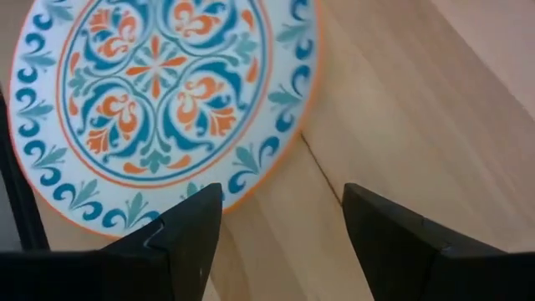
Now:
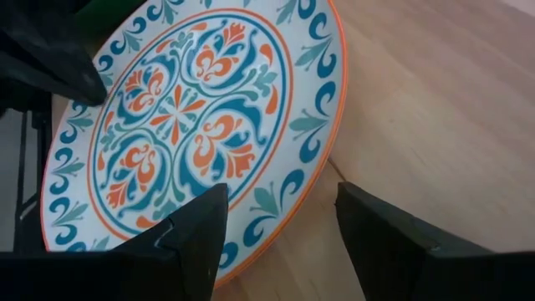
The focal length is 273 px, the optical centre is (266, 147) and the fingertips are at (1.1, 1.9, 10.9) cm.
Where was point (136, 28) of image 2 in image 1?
out of view
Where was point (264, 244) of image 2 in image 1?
[247, 195]
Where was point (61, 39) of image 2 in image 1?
out of view
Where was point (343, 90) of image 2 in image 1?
[316, 77]
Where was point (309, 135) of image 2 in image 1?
[285, 109]
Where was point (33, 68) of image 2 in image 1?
out of view
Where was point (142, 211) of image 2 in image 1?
[128, 158]
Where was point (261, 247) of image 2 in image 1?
[244, 195]
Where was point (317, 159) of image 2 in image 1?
[291, 131]
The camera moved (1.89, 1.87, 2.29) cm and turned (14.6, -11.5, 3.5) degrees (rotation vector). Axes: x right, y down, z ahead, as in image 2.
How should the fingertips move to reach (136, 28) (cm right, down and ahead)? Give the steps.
Match in image 1: out of view, so can't triangulate
Depth ~ 20.5 cm
Right of the camera ~ -9.9 cm
Down from the camera ~ -9.0 cm
Offset = (right, down, depth) - fingertips = (-9.9, -9.0, 20.5) - (1.1, 1.9, 10.9) = (-11.0, -10.9, 9.6) cm
If I closed now, would that point be between the fingertips? no
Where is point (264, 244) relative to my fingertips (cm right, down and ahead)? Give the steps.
Match in image 1: (247, 195)
Lens distortion: small
Without the rotation = (247, 195) rotated by (-14.6, 11.5, -3.5) degrees = (309, 272)
Disparity in x = 309 - 264 = 45 px
Pixels from centre = 309 - 266 = 43 px
Depth = (focal length * move right - pixels from centre * move ahead) / disparity = (273 * 1.89 - 43 * 2.29) / 45 = (515.97 - 98.47) / 45 = 417.5 / 45 = 9.3 cm
Right of the camera = (x - centre x) * depth / focal length = (264 - 266) * 9.3 / 273 = -0.1 cm
Down from the camera = (y - centre y) * depth / focal length = (244 - 147) * 9.3 / 273 = 3.3 cm
Offset = (right, down, depth) - fingertips = (-0.1, 3.3, 9.3) - (1.1, 1.9, 10.9) = (-1.2, 1.4, -1.6) cm
If I closed now, would that point be between the fingertips? yes
